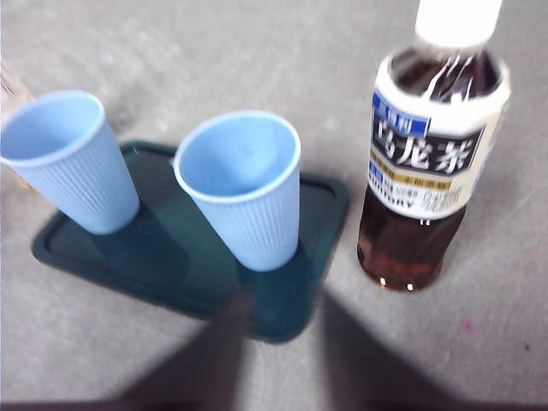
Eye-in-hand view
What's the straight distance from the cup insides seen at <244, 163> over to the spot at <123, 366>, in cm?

About 17.2 centimeters.

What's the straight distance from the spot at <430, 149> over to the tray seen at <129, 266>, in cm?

About 25.9 centimeters.

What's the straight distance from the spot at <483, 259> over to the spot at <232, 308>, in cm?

About 25.8 centimeters.

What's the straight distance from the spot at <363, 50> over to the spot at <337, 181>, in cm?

About 21.9 centimeters.

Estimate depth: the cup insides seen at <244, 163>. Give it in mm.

About 294 millimeters.

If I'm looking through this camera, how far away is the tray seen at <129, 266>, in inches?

About 12.9 inches.

